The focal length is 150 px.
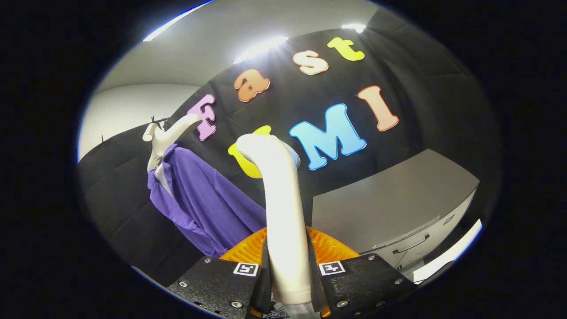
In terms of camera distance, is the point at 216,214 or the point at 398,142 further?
the point at 398,142

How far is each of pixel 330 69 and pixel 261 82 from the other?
1.389 ft

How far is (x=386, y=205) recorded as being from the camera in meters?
0.31

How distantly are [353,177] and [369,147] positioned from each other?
0.22 metres

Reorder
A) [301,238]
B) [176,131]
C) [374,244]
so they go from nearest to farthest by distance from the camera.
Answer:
[301,238], [374,244], [176,131]

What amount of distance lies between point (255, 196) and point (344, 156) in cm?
61.3

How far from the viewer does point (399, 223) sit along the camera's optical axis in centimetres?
23.5

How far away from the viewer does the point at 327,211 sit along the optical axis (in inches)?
17.09

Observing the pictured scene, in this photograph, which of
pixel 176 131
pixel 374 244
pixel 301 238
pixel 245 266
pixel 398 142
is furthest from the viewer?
pixel 398 142

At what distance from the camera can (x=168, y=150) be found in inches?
10.88

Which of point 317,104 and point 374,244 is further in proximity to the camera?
point 317,104

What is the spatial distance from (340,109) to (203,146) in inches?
36.00

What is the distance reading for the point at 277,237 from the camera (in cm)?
9.9

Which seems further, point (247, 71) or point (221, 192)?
point (247, 71)

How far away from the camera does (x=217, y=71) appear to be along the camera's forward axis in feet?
6.96

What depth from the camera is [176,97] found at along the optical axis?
1.56 meters

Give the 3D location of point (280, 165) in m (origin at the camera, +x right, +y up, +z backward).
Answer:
(-0.008, 0.000, -0.142)

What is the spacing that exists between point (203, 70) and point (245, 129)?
2479 millimetres

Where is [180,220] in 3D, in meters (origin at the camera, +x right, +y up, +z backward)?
(-0.317, -0.188, -0.313)

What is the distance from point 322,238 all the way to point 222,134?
91.9 centimetres

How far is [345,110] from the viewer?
69.2 centimetres

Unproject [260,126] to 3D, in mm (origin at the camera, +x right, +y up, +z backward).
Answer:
(-161, 255, -807)

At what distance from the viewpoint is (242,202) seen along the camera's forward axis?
32.4cm
